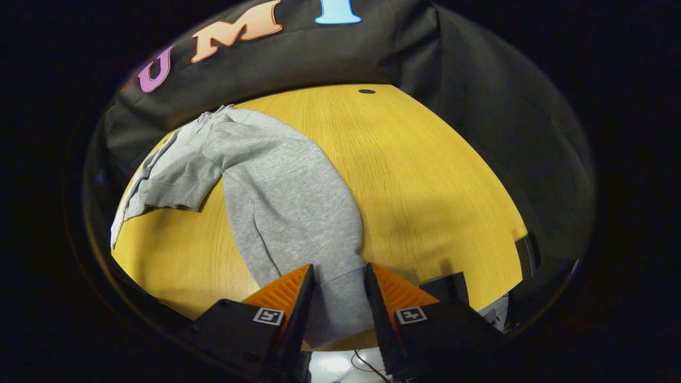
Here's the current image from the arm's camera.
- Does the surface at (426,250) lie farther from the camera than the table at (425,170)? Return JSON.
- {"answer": false}
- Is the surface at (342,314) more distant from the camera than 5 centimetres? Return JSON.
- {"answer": true}
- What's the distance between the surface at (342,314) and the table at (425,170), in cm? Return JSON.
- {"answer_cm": 22.9}
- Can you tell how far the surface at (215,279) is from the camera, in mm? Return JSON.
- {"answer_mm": 135}
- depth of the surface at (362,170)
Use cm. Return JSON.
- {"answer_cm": 23.3}
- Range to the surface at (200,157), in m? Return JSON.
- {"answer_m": 0.231}
